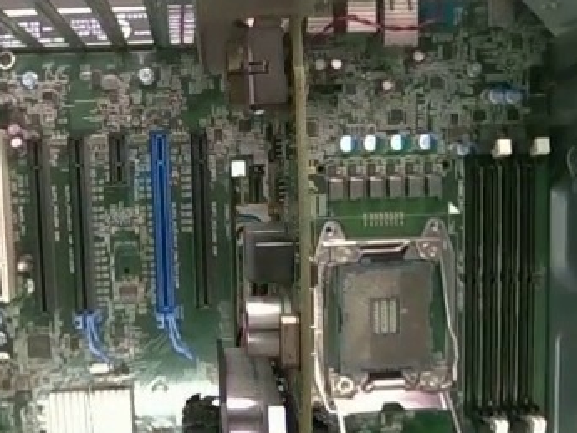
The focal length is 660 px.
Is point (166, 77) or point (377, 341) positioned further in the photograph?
point (377, 341)

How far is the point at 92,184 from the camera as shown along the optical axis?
328mm

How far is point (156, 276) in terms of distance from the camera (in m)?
0.33

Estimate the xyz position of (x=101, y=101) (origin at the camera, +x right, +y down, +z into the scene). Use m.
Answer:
(-0.095, -0.059, 0.327)

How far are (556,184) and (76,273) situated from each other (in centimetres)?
25.5

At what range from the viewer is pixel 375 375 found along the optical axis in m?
0.36

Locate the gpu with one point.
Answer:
(265,275)

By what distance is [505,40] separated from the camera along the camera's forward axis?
35.8 centimetres

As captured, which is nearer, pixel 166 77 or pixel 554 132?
pixel 166 77

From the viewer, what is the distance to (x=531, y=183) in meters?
0.36

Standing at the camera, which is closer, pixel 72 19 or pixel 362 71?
pixel 72 19

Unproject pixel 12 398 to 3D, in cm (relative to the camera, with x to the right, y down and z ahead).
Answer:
(-14.3, 9.5, 32.7)

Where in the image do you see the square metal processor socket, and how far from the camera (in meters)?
[380,315], 0.355 meters

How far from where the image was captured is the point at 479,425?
0.36 metres

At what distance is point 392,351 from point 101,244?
0.16 metres

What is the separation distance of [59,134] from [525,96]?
0.24 m

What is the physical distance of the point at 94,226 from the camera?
0.33 m

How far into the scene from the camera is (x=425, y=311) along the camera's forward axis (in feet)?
1.18

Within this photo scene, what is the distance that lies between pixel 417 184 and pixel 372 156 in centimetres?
2.8
